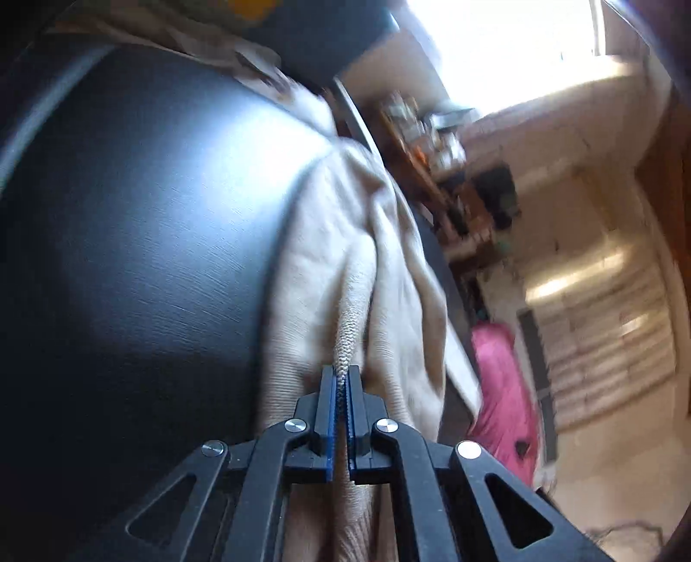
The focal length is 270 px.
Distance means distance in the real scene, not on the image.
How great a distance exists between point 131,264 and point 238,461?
114 mm

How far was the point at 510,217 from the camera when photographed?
215.3 centimetres

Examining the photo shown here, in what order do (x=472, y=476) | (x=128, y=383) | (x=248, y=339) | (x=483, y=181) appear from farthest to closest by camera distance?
(x=483, y=181)
(x=248, y=339)
(x=128, y=383)
(x=472, y=476)

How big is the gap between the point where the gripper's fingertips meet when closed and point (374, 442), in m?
0.057

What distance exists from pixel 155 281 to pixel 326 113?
73.2 cm

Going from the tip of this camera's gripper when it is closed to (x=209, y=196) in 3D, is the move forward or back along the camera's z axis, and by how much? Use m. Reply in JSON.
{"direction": "forward", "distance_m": 0.031}

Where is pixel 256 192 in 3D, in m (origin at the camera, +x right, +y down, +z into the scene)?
(-0.069, -0.087, 0.198)

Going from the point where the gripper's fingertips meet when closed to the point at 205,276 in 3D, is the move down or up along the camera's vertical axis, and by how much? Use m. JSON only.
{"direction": "up", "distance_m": 0.048}

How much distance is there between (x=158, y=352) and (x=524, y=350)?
2882 millimetres

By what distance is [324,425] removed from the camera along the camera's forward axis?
0.262ft

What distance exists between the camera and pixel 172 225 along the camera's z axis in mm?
134

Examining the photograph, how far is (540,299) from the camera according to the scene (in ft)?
7.166

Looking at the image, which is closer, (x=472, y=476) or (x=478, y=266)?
(x=472, y=476)

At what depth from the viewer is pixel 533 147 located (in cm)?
147.8

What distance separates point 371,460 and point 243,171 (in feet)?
0.717

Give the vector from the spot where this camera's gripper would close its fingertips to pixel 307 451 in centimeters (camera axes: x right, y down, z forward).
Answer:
(-1.0, 1.2, -5.9)

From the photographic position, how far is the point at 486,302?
244.8cm

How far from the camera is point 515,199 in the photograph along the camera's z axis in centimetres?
203.8

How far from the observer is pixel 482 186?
6.281 ft

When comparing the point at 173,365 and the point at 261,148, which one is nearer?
the point at 173,365

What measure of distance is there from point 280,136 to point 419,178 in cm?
100.6

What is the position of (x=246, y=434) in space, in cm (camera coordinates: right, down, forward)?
(-5.2, 7.5, 12.7)

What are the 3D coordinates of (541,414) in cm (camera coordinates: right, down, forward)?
(206.4, 118.6, 195.8)

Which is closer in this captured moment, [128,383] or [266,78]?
[128,383]

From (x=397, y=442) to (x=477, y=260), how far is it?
9.235ft

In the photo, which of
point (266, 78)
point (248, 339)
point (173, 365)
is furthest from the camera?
point (266, 78)

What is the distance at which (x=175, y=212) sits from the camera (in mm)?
138
